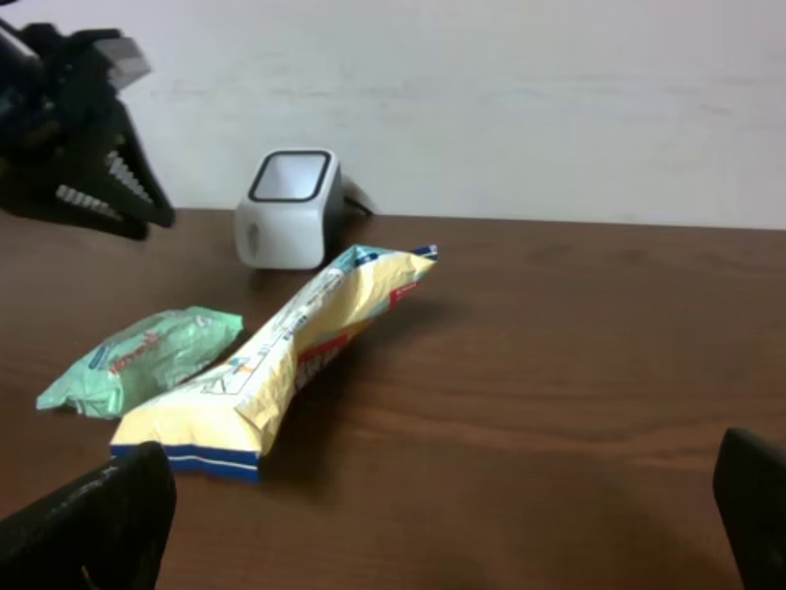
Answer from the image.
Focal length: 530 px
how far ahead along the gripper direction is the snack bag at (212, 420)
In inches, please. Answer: ~5.3in
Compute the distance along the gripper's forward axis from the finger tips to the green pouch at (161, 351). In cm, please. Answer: ~23.9cm
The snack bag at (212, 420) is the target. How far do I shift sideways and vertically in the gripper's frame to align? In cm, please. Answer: left 10.8cm / down 9.0cm
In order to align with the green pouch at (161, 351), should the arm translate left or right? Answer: left
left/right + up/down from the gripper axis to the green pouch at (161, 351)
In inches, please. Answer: left 7.4in / down 4.5in
